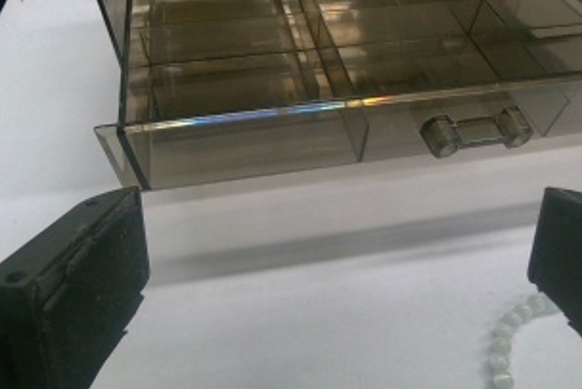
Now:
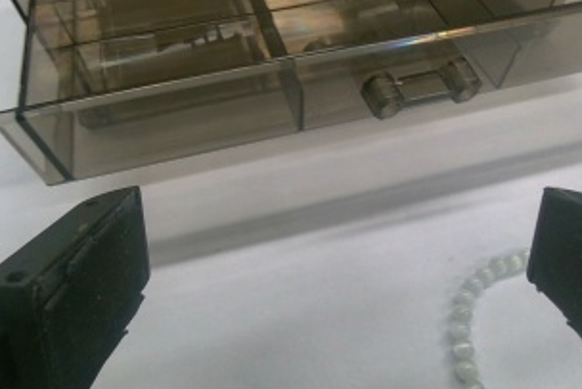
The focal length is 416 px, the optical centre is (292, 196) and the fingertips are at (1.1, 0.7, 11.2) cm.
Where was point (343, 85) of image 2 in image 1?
[403, 124]
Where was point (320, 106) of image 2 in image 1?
[380, 141]
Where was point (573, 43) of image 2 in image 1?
out of view
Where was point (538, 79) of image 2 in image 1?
[581, 130]
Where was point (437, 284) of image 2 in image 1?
[477, 315]
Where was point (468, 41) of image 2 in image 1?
[521, 93]
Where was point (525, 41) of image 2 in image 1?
[574, 96]
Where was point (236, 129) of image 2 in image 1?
[301, 156]
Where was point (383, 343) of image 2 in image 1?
[426, 368]
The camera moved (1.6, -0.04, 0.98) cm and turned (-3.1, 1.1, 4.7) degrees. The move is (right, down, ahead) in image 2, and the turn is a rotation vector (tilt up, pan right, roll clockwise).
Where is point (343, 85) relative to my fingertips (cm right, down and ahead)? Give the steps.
Match in image 1: (403, 124)
Lens distortion: small
Without the rotation = (403, 124) rotated by (3.1, -1.1, -4.7) degrees = (388, 92)
Parallax in x = 388 − 343 = 45 px
Pixels from centre = 388 − 292 = 96 px
Depth = (focal length × move right − pixels from centre × move ahead) / parallax = (416 × 1.6 − 96 × 0.98) / 45 = (665.6 − 94.08) / 45 = 571.52 / 45 = 12.7 cm
Right of the camera = (x − centre x) × depth / focal length = (343 − 292) × 12.7 / 416 = 1.6 cm
Down from the camera = (y − centre y) × depth / focal length = (85 − 196) × 12.7 / 416 = -3.4 cm
From the fingertips = (right, down, depth) − fingertips = (1.6, -3.4, 12.7) − (1.1, 0.7, 11.2) = (0.5, -4.1, 1.5) cm
Between the fingers? no
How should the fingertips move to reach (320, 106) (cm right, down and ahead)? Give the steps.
Match in image 1: (380, 141)
Lens distortion: small
Without the rotation = (380, 141) rotated by (3.1, -1.1, -4.7) degrees = (367, 111)
Parallax in x = 367 − 320 = 47 px
Pixels from centre = 367 − 292 = 75 px
Depth = (focal length × move right − pixels from centre × move ahead) / parallax = (416 × 1.6 − 75 × 0.98) / 47 = (665.6 − 73.5) / 47 = 592.1 / 47 = 12.6 cm
Right of the camera = (x − centre x) × depth / focal length = (320 − 292) × 12.6 / 416 = 0.8 cm
Down from the camera = (y − centre y) × depth / focal length = (106 − 196) × 12.6 / 416 = -2.7 cm
From the fingertips = (right, down, depth) − fingertips = (0.8, -2.7, 12.6) − (1.1, 0.7, 11.2) = (-0.3, -3.4, 1.4) cm
Between the fingers? no
